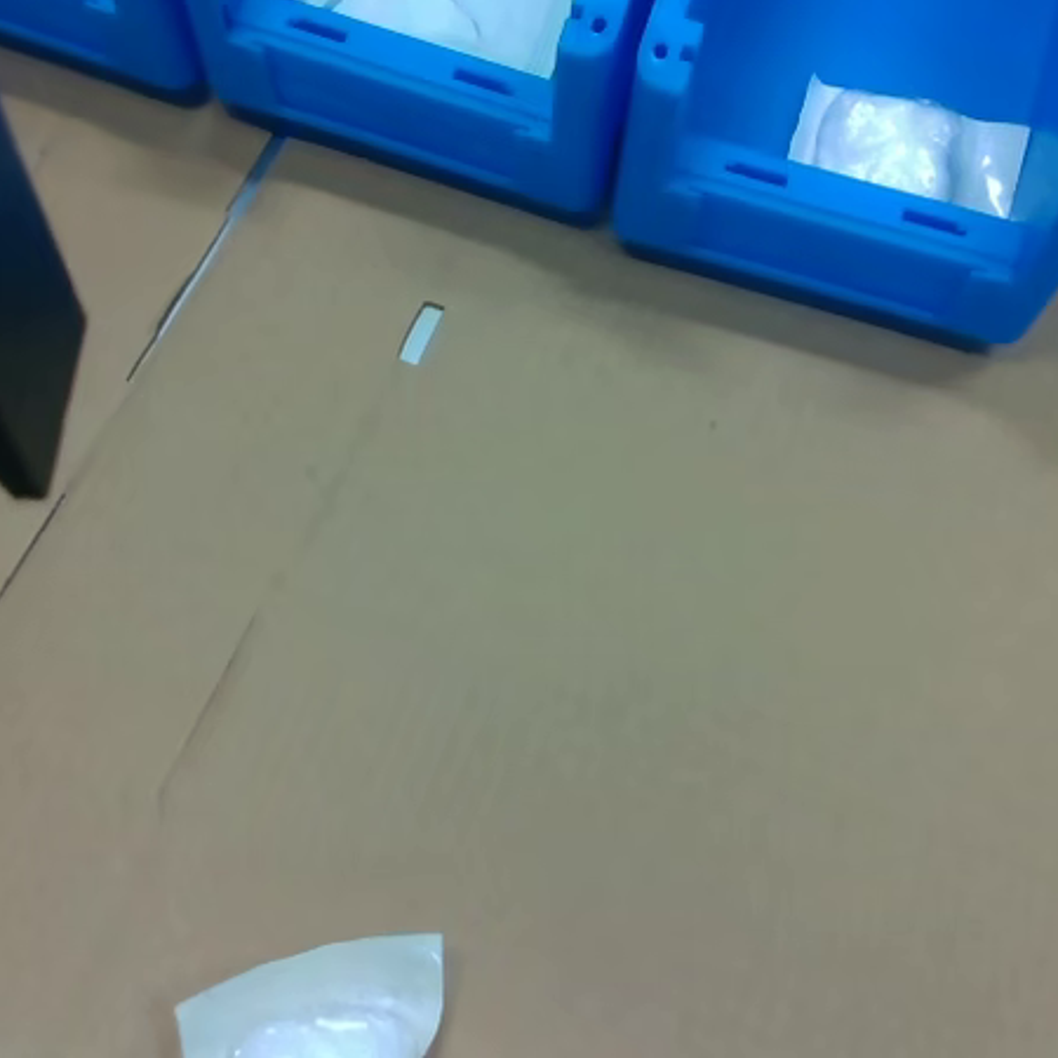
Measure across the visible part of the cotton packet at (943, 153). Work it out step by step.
Real size ≈ 8.1 cm
Edge pixels: (803, 118), (1019, 173)
Apparent size = √((1019 - 803)² + (173 - 118)²) = 223 px
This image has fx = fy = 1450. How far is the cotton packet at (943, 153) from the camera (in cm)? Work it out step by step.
Depth = focal length · real size / apparent size = 1450 · 8.1 / 223 = 52.7 cm
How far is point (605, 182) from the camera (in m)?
0.519
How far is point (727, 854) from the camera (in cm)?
42.4
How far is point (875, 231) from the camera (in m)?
0.476
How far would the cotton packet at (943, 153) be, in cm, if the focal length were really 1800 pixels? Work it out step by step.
Depth = focal length · real size / apparent size = 1800 · 8.1 / 223 = 65.4 cm
